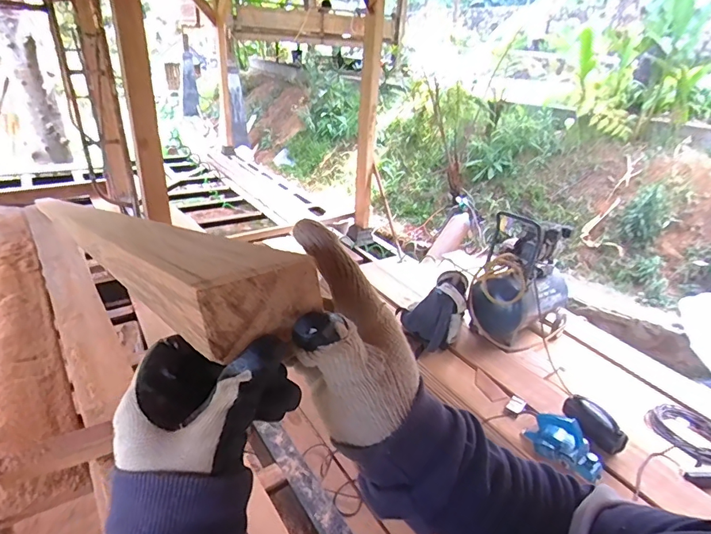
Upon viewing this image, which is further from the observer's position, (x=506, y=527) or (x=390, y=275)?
(x=390, y=275)

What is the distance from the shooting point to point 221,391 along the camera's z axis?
23.2cm

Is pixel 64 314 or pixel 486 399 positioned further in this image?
pixel 486 399

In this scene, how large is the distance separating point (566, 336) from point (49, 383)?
220.0cm

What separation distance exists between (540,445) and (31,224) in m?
2.566

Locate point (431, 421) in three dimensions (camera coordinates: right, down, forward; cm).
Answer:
(5.1, 10.3, 29.7)

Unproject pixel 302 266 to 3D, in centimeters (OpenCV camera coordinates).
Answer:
(-3.0, 0.0, 25.0)

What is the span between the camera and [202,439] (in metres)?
0.225

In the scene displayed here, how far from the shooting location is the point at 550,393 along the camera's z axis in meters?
1.837

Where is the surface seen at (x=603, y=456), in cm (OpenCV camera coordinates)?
(86.3, 65.9, 154.2)

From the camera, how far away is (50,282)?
1.786m

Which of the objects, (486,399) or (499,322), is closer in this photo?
(486,399)

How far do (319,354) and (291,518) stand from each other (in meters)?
1.769

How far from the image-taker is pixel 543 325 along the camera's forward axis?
7.647 feet

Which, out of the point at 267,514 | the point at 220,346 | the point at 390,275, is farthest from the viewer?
the point at 390,275

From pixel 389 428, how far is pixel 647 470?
5.739ft

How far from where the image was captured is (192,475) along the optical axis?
0.719 feet

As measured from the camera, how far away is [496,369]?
1964 mm

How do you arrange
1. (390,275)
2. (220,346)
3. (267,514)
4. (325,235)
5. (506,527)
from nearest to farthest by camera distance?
(220,346) < (325,235) < (506,527) < (267,514) < (390,275)

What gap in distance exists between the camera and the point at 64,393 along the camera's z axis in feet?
4.006

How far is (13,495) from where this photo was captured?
3.035ft

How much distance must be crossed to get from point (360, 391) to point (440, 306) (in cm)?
176.7

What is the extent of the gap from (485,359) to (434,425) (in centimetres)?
183.3
